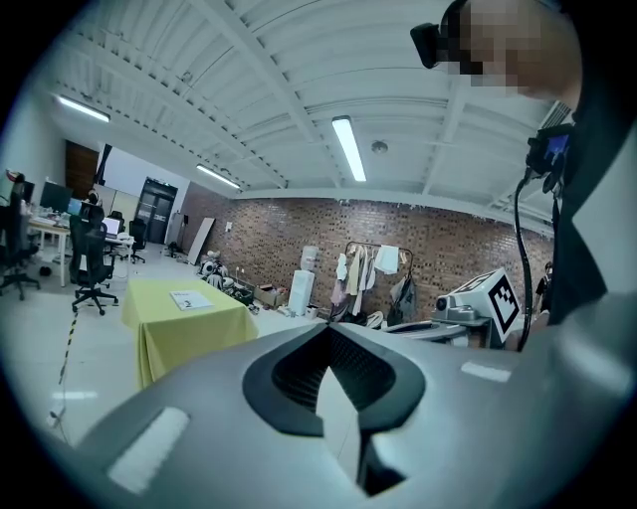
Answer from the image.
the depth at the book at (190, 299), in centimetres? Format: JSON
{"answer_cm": 67.7}
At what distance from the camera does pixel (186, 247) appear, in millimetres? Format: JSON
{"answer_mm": 5253}
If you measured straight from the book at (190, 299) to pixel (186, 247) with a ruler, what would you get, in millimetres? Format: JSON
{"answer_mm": 6960}
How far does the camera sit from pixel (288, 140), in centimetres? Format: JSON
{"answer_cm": 213.5}
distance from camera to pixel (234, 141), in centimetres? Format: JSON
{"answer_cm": 212.8}
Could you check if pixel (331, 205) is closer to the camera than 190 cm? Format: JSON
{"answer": false}
